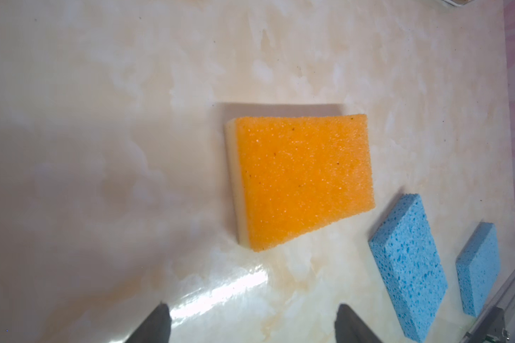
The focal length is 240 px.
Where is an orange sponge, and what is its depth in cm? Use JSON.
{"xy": [301, 173], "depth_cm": 14.8}
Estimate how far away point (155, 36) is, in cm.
12.3
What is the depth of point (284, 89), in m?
0.168
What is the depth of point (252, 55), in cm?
15.4
